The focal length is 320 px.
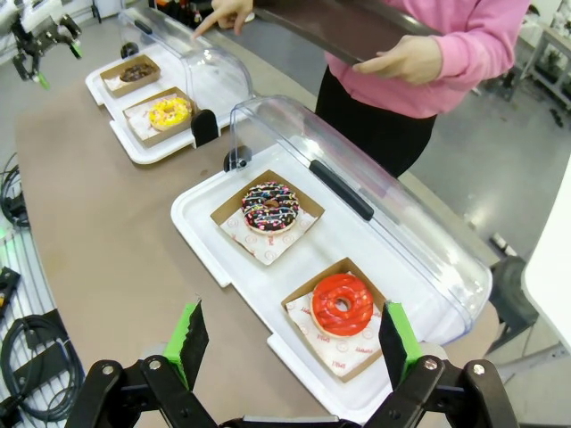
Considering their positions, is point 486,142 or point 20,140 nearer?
point 20,140

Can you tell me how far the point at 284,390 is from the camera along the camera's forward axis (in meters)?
0.404

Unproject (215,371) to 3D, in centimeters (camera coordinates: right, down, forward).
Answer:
(-9.8, 21.0, 41.0)

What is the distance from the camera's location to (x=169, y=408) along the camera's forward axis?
2.79 inches

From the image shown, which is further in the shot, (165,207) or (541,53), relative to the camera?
(541,53)

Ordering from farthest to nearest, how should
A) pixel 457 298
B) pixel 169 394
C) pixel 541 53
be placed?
1. pixel 541 53
2. pixel 457 298
3. pixel 169 394

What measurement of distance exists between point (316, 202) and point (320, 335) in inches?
8.56

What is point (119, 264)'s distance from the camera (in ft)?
1.579

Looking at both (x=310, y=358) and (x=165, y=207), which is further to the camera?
(x=165, y=207)

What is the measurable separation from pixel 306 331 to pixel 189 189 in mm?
304

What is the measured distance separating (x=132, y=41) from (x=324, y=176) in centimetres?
76.8

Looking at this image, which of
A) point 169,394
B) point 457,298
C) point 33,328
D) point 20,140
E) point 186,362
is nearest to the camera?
point 169,394

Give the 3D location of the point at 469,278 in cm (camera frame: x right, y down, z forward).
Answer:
(20.5, 6.4, 31.7)

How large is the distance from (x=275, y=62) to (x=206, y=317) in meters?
2.360

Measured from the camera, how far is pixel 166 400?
0.074 meters

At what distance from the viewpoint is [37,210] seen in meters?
0.516

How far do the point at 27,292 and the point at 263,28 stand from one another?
2.979 m

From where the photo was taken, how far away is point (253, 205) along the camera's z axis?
0.519 meters

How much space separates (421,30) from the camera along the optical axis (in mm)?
423

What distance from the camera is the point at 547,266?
22.62 inches

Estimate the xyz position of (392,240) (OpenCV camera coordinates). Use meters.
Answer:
(0.112, 0.020, 0.329)

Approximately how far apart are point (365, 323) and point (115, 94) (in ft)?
2.458

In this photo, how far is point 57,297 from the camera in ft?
1.423
